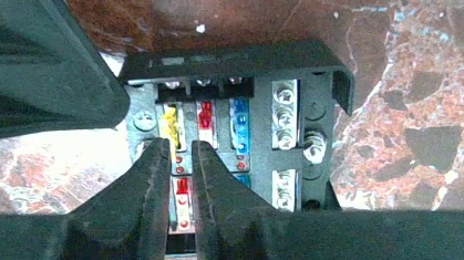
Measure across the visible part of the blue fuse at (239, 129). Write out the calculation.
Physical span: about 2.2 cm
Edge pixels: (239, 99), (239, 154)
Apparent span = 154 - 99 = 55 px
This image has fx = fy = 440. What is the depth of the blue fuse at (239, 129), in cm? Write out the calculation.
Distance from the camera = focal length * physical span / apparent span = 440 * 2.2 / 55 = 17.6 cm
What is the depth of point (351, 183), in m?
0.209
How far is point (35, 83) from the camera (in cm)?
13.2
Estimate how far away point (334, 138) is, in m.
0.199
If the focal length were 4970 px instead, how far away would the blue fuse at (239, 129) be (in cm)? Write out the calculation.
Distance from the camera = focal length * physical span / apparent span = 4970 * 2.2 / 55 = 198.8 cm
